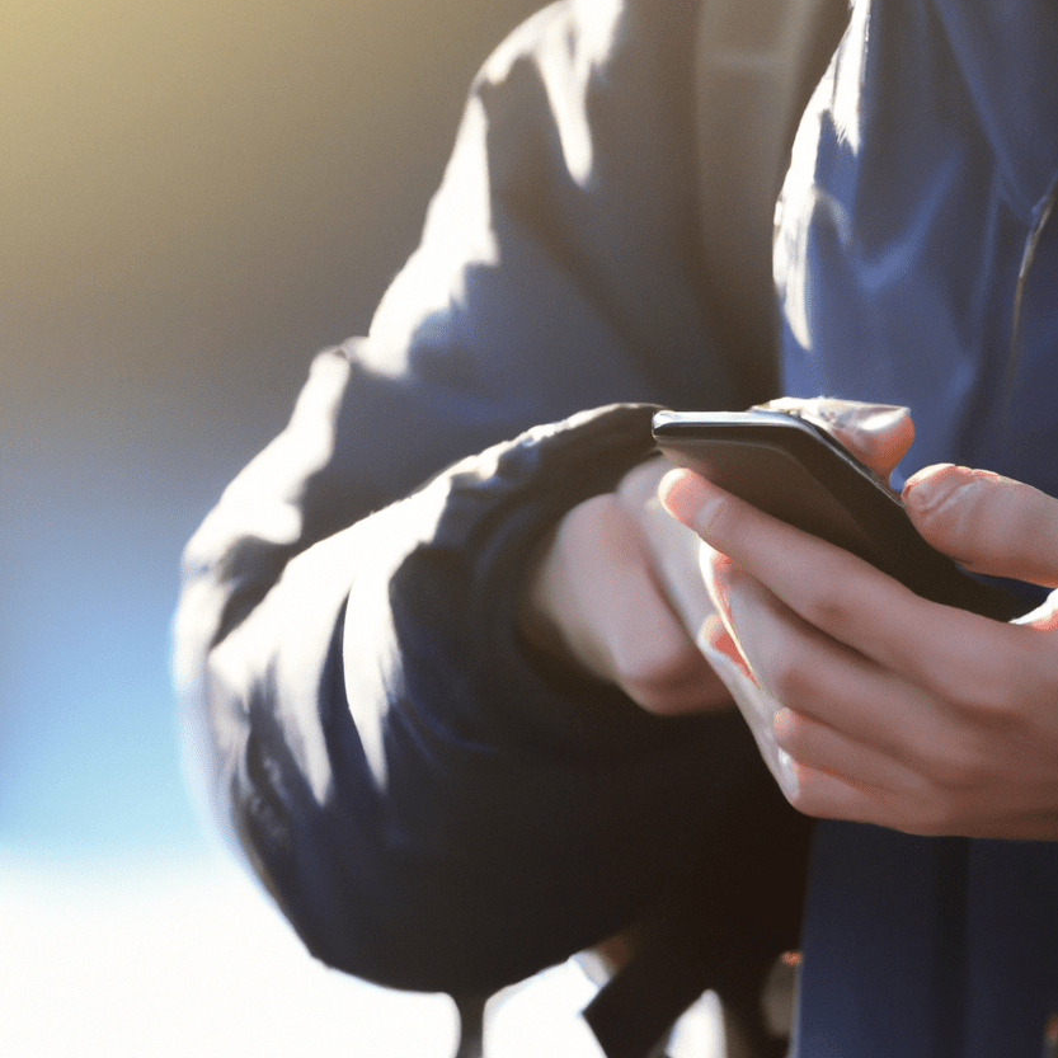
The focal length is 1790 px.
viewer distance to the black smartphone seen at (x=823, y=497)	18.5 in
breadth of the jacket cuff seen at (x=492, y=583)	4.1 in
